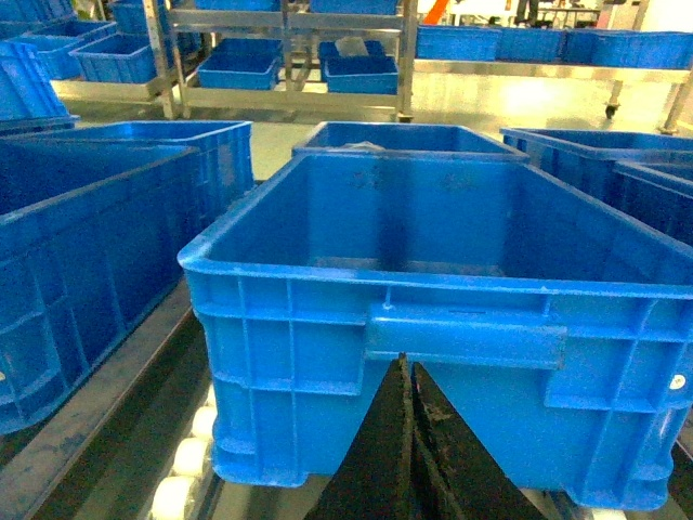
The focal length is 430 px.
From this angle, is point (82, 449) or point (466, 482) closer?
point (466, 482)

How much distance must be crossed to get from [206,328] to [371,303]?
0.099 m

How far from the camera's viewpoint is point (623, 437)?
0.273 meters

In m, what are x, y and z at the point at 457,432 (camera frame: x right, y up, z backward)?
(0.018, -0.028, -0.075)

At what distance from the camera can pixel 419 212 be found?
0.634m

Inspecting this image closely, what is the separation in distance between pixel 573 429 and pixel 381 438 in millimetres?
251

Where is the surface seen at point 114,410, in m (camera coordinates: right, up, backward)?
(-0.186, -0.109, -0.336)

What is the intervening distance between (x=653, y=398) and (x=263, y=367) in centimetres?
22.8

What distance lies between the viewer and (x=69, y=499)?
285 mm

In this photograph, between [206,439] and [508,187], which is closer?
[206,439]

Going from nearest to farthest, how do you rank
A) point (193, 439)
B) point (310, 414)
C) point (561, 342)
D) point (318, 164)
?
point (561, 342), point (310, 414), point (193, 439), point (318, 164)

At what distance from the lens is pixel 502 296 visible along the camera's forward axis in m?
0.227

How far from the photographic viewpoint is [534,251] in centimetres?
51.8

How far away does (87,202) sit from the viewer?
385mm

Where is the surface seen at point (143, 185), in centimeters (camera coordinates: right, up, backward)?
(-23.6, 9.4, -48.7)

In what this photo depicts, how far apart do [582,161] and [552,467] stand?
0.540 m

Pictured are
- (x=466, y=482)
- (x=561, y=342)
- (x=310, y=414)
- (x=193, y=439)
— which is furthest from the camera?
(x=193, y=439)

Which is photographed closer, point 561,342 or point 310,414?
point 561,342

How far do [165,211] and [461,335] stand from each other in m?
0.450

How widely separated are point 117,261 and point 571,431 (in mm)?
428

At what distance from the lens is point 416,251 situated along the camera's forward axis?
65.4 centimetres

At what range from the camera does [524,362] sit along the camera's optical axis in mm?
227

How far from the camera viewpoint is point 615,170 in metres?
0.624
